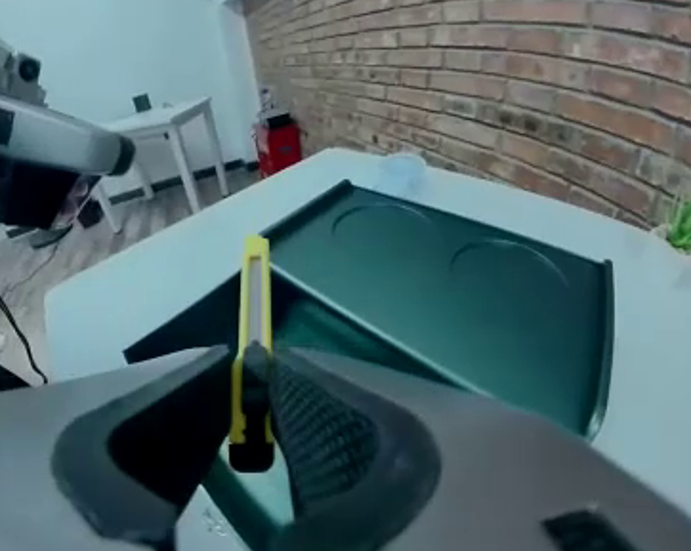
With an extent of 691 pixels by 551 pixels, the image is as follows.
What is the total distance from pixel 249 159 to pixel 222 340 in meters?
2.233

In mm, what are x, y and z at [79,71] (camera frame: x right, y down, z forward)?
(-1718, -1289, 1037)

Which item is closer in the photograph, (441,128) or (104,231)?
(441,128)

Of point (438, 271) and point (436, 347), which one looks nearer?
point (436, 347)

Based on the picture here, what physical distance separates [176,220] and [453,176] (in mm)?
1684

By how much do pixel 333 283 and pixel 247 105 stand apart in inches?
85.85

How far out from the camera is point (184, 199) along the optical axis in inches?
70.23

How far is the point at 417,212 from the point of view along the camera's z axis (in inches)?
9.90

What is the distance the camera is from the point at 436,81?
26.45 inches

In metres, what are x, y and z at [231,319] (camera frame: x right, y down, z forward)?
(-0.090, 0.039, 0.229)

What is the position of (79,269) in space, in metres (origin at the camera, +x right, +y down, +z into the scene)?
(-1.447, 0.060, 1.188)

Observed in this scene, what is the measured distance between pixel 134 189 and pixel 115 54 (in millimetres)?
1063

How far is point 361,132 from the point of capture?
3.458ft

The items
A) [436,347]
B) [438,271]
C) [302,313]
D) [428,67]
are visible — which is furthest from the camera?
[428,67]

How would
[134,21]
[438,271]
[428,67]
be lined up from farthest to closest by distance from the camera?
[134,21]
[428,67]
[438,271]

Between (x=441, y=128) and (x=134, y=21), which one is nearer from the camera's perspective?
(x=441, y=128)

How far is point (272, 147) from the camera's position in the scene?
58.70 inches

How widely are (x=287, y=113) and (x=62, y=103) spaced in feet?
5.392

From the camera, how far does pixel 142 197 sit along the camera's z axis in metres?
1.822

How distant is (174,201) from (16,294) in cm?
122.7

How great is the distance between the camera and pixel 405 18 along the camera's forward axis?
2.029 feet

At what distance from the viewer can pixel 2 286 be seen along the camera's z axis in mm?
1014

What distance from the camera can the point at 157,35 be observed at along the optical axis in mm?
1189
